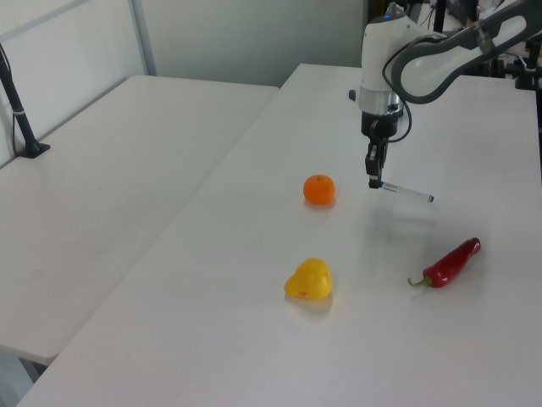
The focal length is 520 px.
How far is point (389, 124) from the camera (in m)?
1.04
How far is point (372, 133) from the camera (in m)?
1.06
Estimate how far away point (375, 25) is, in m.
0.96
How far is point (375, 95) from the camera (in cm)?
101.0
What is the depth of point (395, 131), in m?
1.06
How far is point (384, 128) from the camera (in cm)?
104.7
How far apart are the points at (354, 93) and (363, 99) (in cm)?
5.3
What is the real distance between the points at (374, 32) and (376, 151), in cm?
23.8
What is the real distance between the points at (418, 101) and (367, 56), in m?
0.14
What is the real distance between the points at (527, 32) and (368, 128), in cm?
33.8
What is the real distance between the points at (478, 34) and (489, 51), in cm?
3.3
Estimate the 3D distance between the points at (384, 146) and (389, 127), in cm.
4.8
